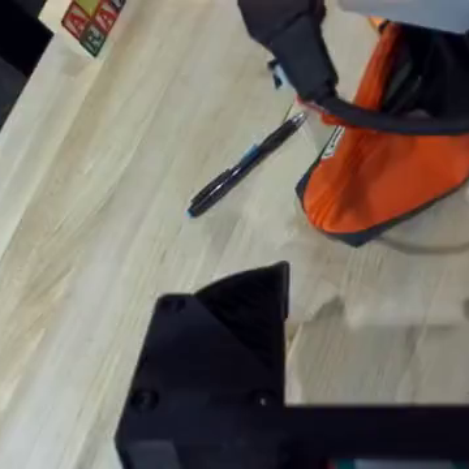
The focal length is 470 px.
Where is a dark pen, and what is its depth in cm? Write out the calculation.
Location: (248, 164)
Endpoints: (188, 214), (303, 115)
Apparent span = sqrt((303 - 188)**2 + (214 - 115)**2) = 152 px
Real span ~ 14.1 cm
Depth = focal length * real span / apparent span = 470 * 14.1 / 152 = 43.6 cm
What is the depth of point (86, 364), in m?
0.432
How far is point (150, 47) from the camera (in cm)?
51.2
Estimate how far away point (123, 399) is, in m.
0.414
